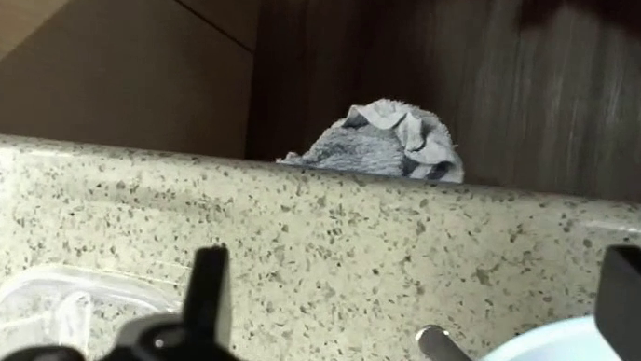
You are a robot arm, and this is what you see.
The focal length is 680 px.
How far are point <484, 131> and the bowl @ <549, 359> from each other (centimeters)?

93.1 cm

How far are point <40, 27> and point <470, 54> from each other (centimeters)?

82.7 cm

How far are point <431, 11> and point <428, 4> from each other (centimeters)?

1.5 cm

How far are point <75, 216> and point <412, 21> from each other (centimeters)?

93.0 cm

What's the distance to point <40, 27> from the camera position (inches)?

21.8 in

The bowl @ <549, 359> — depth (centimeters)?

31.6 cm

